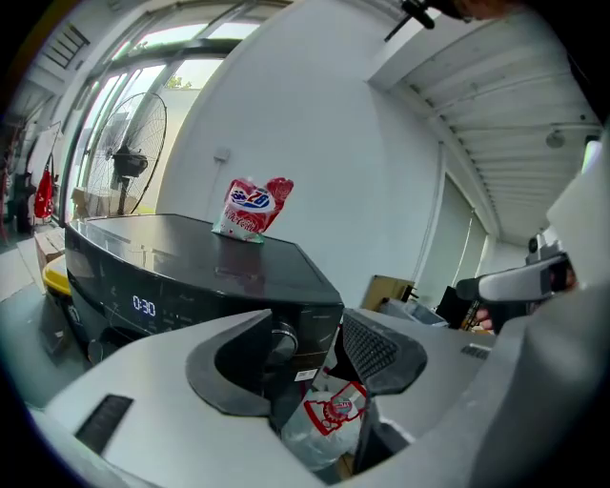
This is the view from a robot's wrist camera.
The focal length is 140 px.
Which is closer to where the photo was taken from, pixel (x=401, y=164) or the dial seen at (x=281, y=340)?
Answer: dial seen at (x=281, y=340)
